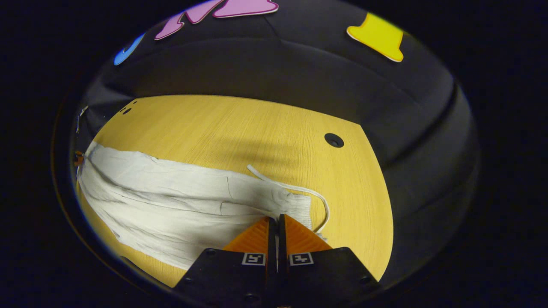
The estimated depth of the trousers at pixel 171,201 from the camera is 150mm.
The camera sees the gathered waist at pixel 290,203 at a depth of 194mm.
The real-world distance between the white drawstring at pixel 308,190 and the table at pixel 239,128 is approximately 230mm.
